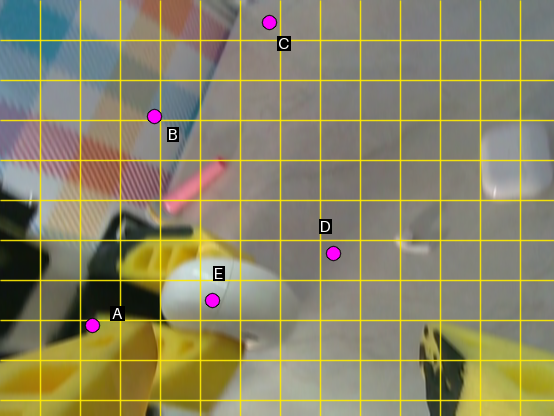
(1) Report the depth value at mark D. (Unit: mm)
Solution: 380 mm.
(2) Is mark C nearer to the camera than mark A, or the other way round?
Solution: Mark A.
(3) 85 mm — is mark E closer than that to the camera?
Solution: Nope.
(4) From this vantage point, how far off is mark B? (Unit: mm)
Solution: 748 mm.
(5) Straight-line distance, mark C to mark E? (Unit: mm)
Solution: 646 mm.
